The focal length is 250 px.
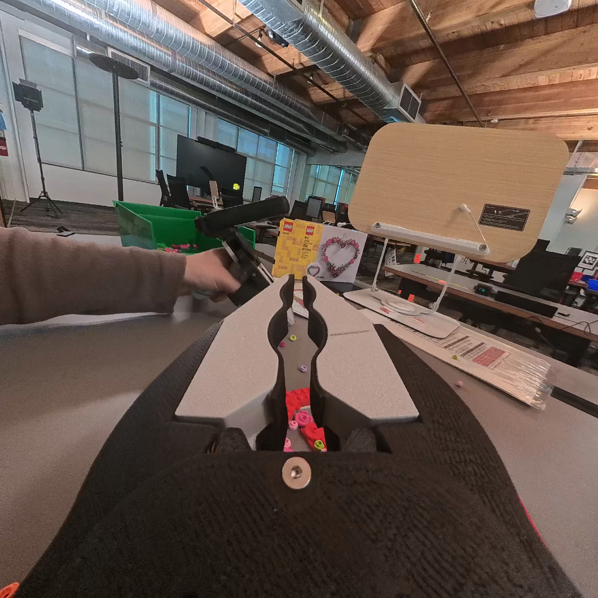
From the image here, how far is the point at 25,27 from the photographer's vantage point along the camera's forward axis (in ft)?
13.803

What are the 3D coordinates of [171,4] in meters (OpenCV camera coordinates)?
(-1.943, -4.501, 3.830)

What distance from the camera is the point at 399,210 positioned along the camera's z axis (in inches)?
20.36

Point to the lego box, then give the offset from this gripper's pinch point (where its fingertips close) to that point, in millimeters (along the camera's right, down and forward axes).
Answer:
[320,255], offset (55, -95, 478)

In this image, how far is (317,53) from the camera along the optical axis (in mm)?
2848

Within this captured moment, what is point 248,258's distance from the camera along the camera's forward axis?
12.97 inches

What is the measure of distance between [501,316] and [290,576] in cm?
182.6

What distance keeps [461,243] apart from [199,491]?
0.535m

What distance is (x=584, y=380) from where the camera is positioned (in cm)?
40.8

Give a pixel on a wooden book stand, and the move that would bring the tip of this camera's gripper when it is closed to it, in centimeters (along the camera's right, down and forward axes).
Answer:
(453, 194), offset (29.8, -18.9, 33.1)

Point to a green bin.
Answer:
(155, 226)

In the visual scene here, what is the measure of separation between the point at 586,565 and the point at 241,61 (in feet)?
19.498

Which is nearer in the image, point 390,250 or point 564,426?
point 564,426

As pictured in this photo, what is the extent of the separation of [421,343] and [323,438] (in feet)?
0.942

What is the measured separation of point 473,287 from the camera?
1661mm

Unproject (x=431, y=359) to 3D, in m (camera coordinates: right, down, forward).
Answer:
(0.197, 0.090, 0.373)

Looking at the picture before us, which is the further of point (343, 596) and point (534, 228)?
point (534, 228)

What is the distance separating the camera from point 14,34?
4.182m

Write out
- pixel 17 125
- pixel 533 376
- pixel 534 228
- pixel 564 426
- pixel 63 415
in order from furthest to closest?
pixel 17 125 > pixel 534 228 > pixel 533 376 > pixel 564 426 > pixel 63 415

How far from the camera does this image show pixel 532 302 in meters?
1.306
